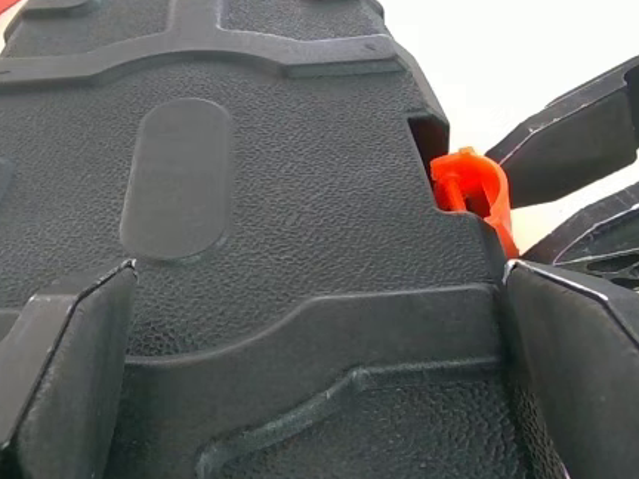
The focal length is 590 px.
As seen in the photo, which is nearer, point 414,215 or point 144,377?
point 144,377

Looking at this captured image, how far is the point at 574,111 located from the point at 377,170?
6.0 cm

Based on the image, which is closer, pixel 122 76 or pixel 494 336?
pixel 494 336

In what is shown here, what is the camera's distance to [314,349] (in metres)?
0.10

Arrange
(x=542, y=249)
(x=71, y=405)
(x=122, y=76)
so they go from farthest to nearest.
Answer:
1. (x=122, y=76)
2. (x=542, y=249)
3. (x=71, y=405)

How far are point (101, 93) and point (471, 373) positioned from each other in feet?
0.40

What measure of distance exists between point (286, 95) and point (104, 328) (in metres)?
0.10

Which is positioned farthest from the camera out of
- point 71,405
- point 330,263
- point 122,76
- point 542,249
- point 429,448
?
point 122,76

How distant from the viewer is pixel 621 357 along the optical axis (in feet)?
0.24

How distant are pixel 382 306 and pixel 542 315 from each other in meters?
0.03

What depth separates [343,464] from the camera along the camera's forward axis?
87 mm

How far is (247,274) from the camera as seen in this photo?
0.371ft

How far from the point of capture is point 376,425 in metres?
0.09

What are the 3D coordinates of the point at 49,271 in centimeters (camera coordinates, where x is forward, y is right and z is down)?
(11.4, -5.4, 0.6)

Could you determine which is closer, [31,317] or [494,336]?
[31,317]

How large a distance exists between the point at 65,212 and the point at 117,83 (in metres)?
0.05

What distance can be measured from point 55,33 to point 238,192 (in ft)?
0.34

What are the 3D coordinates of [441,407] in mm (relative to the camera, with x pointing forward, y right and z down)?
(96, 20, 27)

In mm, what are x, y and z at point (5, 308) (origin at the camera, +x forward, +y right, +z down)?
(98, -55, 12)

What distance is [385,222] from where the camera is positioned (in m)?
0.12

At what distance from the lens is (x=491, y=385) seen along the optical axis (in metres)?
0.10

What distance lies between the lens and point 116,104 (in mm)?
155

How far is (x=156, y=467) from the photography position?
0.08 metres
